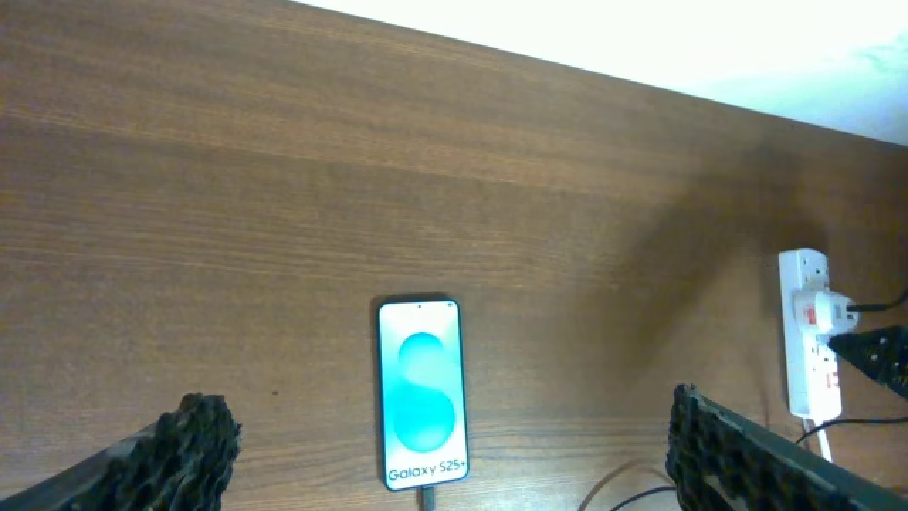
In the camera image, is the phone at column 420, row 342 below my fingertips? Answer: No.
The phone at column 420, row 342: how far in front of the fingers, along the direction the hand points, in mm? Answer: Still 263 mm.
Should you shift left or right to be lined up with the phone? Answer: Left, judging by the image.
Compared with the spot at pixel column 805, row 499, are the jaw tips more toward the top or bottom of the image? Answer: The jaw tips are nearer the top of the image than the spot at pixel column 805, row 499.
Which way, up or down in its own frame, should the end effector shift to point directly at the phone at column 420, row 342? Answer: Move down.
